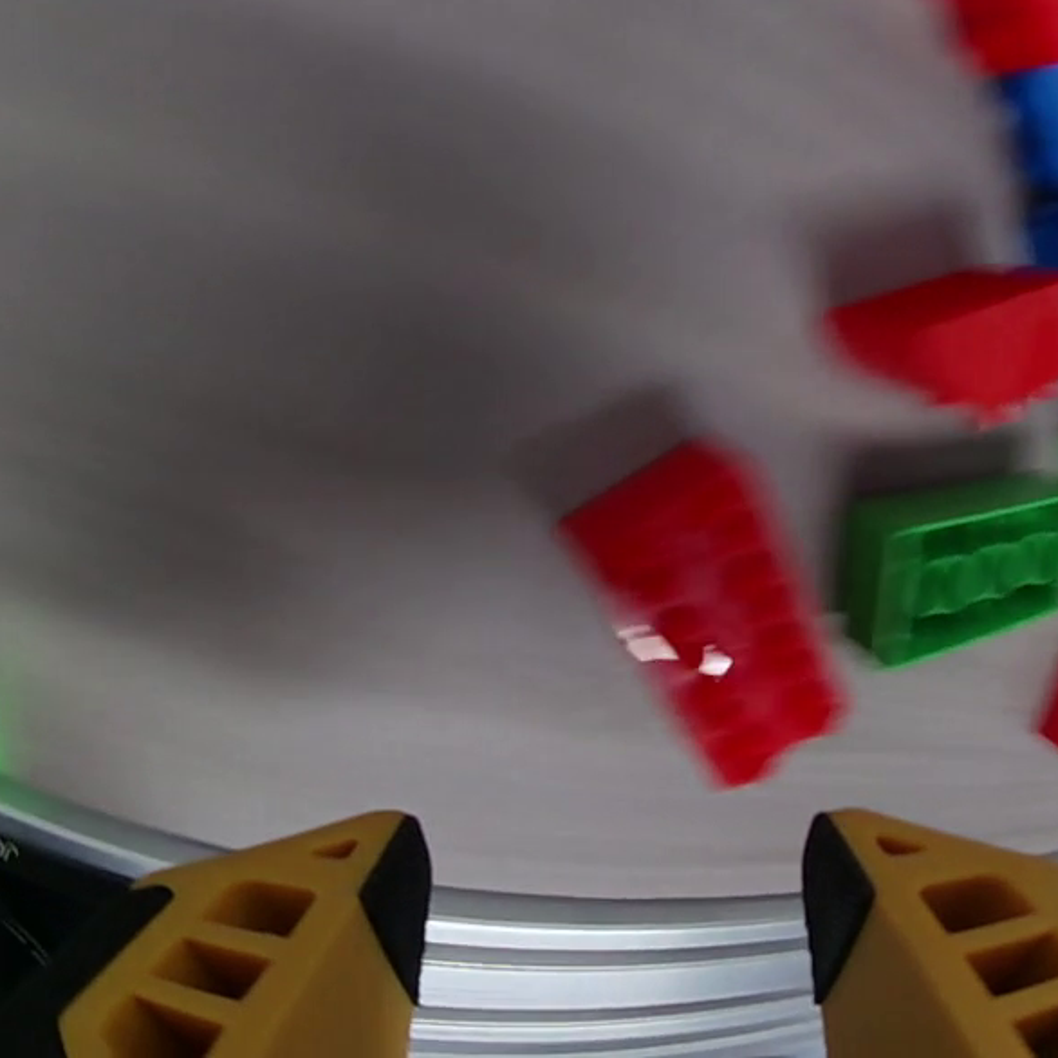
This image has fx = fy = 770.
(1) Which horizontal direction in the frame leads the green brick at (948, 567) to the red brick at (705, 609)? Answer in JSON.
Solution: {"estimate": "left"}
(2) In terms of width, is the red brick at (705, 609) smaller than 2 inches? Answer in JSON.
Solution: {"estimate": true}
